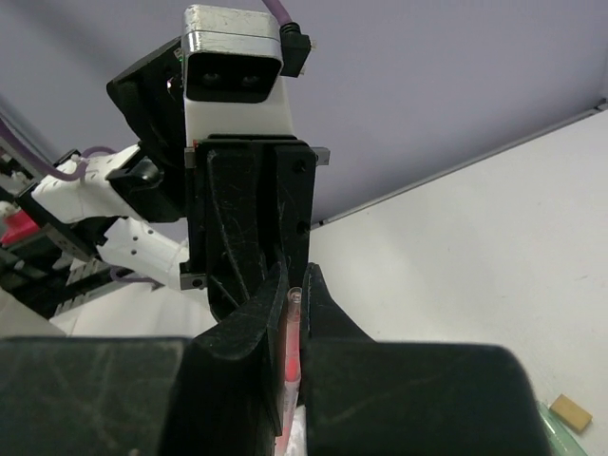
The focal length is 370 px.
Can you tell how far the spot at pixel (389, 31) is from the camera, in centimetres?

60.9 centimetres, roughly.

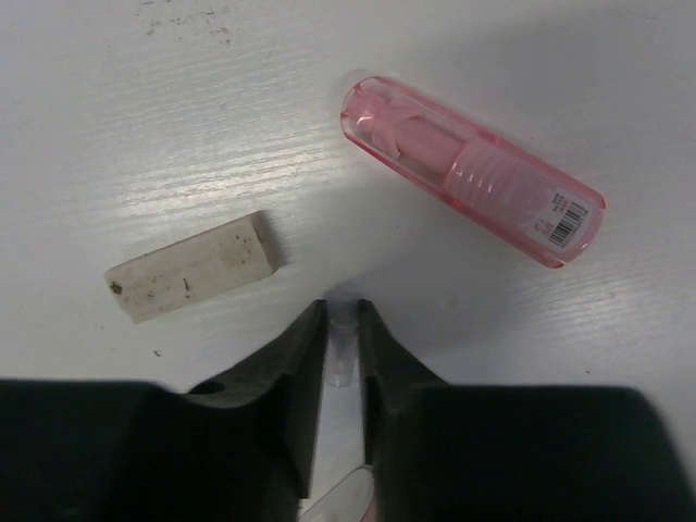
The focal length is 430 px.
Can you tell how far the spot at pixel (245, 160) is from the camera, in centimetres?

13.8 centimetres, roughly.

